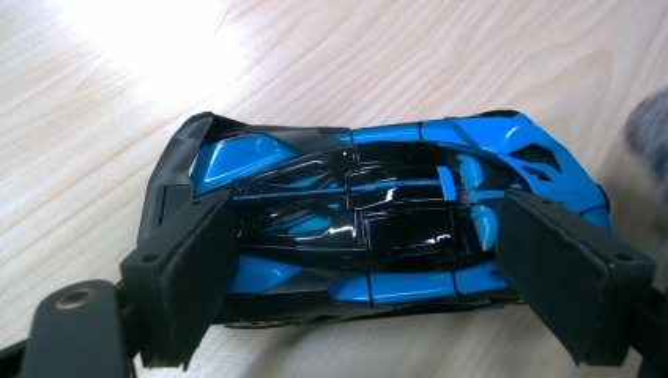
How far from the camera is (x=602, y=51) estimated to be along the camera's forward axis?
0.588 feet

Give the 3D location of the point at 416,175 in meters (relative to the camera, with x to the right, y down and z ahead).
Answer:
(0.023, -0.004, 0.095)

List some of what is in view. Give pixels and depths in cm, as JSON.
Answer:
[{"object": "blue toy car", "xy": [378, 213], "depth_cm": 9.0}, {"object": "grey cloth", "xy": [649, 131], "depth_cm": 15.4}]

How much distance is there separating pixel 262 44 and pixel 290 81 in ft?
0.105

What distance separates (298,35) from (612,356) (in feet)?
0.603

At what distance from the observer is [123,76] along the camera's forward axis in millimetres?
174

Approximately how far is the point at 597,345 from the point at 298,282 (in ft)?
0.209

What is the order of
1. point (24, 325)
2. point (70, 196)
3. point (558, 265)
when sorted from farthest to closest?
point (70, 196) → point (24, 325) → point (558, 265)

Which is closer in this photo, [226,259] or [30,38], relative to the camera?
[226,259]

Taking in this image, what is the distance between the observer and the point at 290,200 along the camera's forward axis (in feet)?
0.302

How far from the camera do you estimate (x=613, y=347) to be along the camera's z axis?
0.063 meters

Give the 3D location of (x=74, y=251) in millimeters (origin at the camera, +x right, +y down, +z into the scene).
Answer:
(-100, 24, 130)

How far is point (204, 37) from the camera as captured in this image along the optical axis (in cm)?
18.7

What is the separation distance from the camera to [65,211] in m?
0.139

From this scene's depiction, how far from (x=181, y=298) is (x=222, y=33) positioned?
0.549 feet

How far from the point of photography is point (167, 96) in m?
0.167

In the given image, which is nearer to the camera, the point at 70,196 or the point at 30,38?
the point at 70,196

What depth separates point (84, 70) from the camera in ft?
0.579
